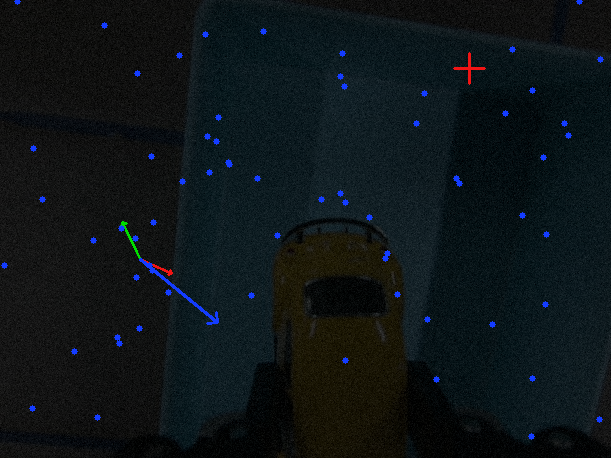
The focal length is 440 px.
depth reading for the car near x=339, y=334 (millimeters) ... 143
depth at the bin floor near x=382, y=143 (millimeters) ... 318
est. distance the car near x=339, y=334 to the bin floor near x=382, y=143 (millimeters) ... 203
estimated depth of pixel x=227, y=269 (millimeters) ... 325
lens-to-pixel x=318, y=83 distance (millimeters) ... 309
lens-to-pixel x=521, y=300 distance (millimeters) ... 327
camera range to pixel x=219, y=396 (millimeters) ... 341
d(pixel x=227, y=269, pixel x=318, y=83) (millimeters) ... 149
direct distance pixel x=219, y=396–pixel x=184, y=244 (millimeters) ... 169
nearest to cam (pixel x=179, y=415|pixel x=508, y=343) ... pixel x=179, y=415
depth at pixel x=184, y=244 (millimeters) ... 225
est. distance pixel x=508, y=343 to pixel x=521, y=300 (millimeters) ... 36
